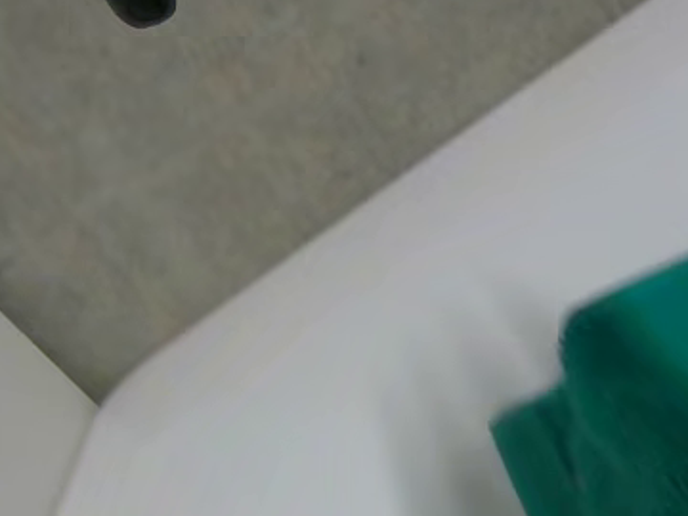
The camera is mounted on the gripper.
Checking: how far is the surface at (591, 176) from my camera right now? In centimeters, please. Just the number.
42.1
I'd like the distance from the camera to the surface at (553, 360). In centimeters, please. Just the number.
31.4
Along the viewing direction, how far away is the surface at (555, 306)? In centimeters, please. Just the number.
34.3
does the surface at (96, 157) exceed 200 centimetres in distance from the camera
No.
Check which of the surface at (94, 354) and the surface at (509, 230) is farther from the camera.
surface at (94, 354)
